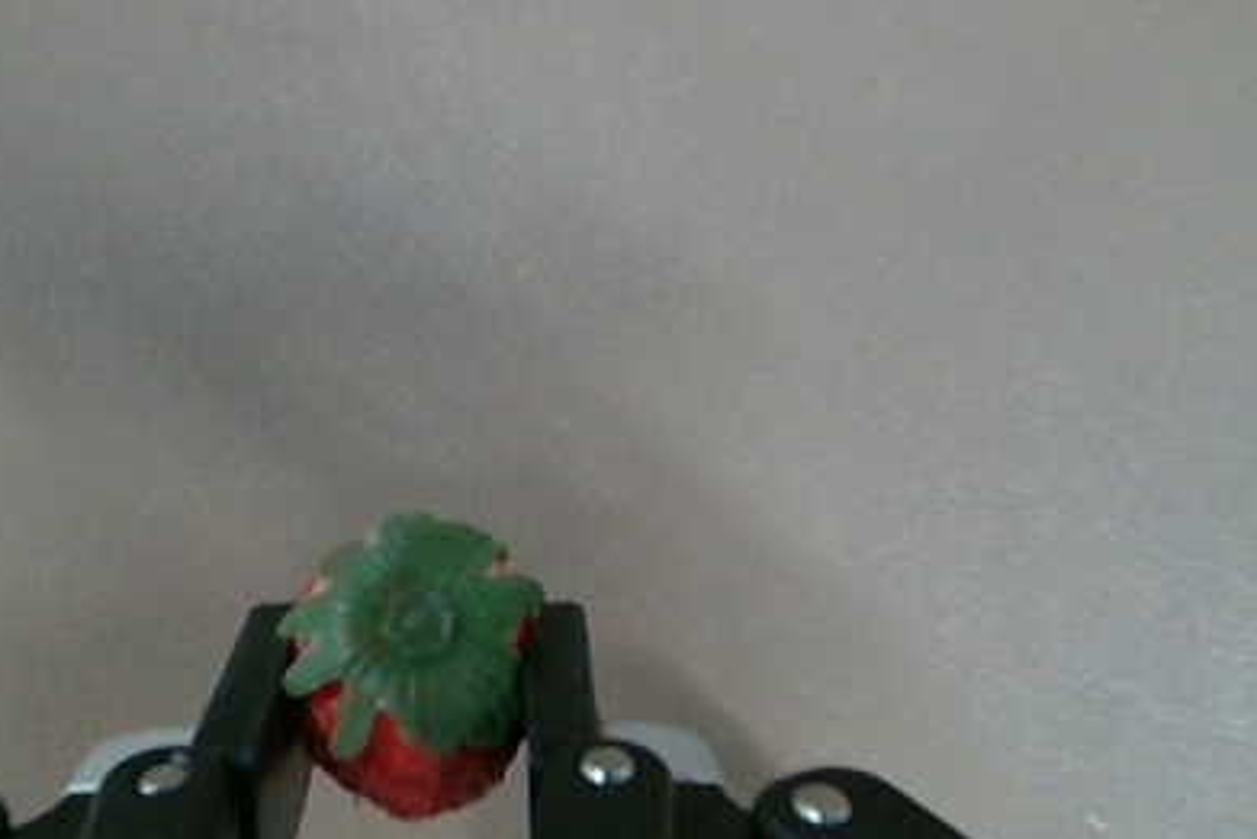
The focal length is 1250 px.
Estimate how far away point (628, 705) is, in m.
0.194
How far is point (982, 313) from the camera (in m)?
0.194
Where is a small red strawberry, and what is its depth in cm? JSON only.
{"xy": [409, 625], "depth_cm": 13.7}
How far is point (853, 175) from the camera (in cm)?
20.3
